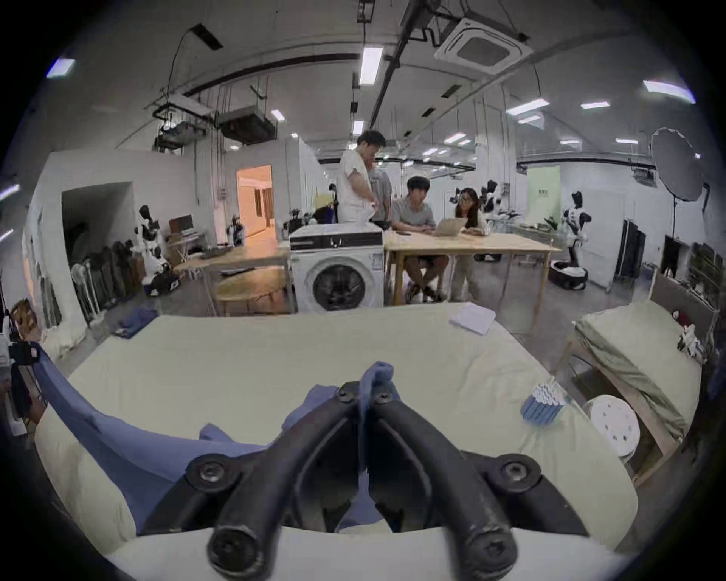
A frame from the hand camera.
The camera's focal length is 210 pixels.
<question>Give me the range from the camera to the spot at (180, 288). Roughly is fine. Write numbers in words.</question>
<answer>Two hundred eighty-seven centimetres</answer>
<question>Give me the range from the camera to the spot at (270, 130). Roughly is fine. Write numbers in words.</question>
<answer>Four hundred thirty-nine centimetres</answer>
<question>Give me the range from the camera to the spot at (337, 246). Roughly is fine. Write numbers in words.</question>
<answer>One hundred twenty-six centimetres</answer>
